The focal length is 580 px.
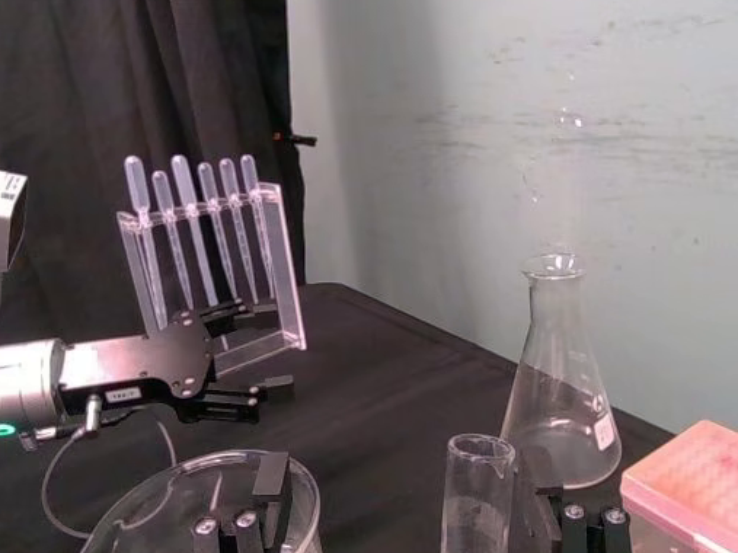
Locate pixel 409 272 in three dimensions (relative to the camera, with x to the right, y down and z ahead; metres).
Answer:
(0.086, -0.008, 1.220)

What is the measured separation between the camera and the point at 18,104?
3.458 ft

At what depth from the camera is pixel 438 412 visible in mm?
505

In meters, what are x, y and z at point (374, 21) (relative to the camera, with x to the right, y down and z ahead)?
(0.011, -0.485, 1.076)

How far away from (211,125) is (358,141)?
1.335 ft

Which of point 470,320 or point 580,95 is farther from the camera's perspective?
point 470,320

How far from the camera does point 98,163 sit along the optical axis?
111.8 cm

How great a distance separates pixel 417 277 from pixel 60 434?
34.07 inches

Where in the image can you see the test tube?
(478, 521)

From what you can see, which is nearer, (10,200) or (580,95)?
(10,200)

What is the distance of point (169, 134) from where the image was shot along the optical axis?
102.5 cm

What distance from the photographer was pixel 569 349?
0.386 metres

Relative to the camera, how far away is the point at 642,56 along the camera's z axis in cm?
64.8

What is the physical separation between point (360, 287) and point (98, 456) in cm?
96.3

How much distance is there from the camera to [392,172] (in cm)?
117.0

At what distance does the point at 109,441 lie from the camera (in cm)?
53.3

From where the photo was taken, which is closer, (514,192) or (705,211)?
(705,211)

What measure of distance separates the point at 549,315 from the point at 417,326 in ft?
1.022
